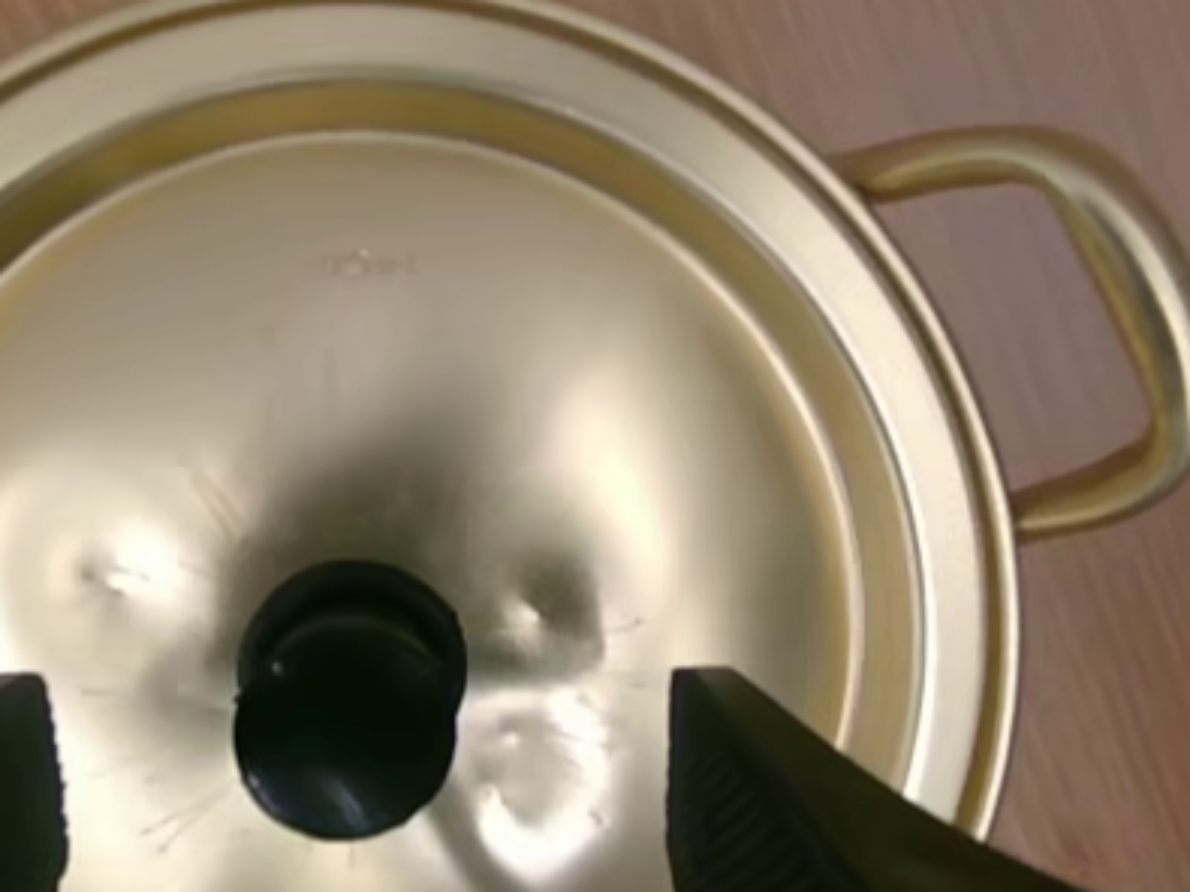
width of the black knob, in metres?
0.024
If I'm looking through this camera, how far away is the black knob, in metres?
0.121
